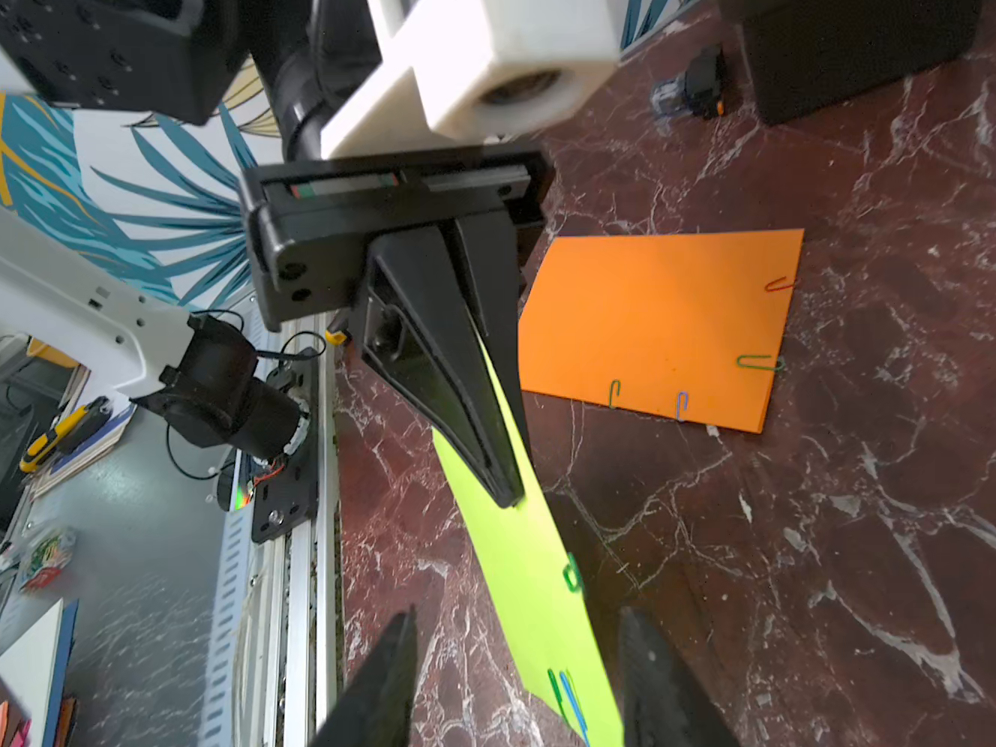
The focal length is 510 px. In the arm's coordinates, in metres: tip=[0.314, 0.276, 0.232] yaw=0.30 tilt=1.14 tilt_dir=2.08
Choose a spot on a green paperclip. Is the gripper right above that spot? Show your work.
Green paperclip: at (574, 574)
Spot straight below the gripper: (606, 671)
Offset right in the picture ~ -0.002 m
Offset up in the picture ~ 0.020 m
Picture right, in the arm's axes = (cos(yaw), sin(yaw)) = (cos(0.30), sin(0.30)) = (0.955, 0.296)
Picture up, in the arm's axes = (-sin(yaw), cos(yaw)) = (-0.296, 0.955)
Move = offset right * picture right + offset up * picture up = -0.002 * (0.955, 0.296) + 0.020 * (-0.296, 0.955) = (-0.008, 0.019) m
New position = tip + move = (0.314, 0.276) + (-0.008, 0.019) = (0.306, 0.295) m
Length of the move = sqrt((-0.008)**2 + 0.019**2) = 0.021 m
Lined up (within 0.02 m)? 0.021 >= 0.02, so no
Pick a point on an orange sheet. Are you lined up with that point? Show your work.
Orange sheet: at (658, 325)
Spot straight below the gripper: (606, 671)
Offset right in the picture ~ 0.017 m
Offset up in the picture ~ 0.223 m
Picture right, in the arm's axes = (cos(yaw), sin(yaw)) = (cos(0.30), sin(0.30)) = (0.955, 0.296)
Picture up, in the arm's axes = (-sin(yaw), cos(yaw)) = (-0.296, 0.955)
Move = offset right * picture right + offset up * picture up = 0.017 * (0.955, 0.296) + 0.223 * (-0.296, 0.955) = (-0.050, 0.218) m
New position = tip + move = (0.314, 0.276) + (-0.050, 0.218) = (0.264, 0.494) m
Length of the move = sqrt((-0.050)**2 + 0.218**2) = 0.224 m
Lined up (within 0.02 m)? 0.224 >= 0.02, so no
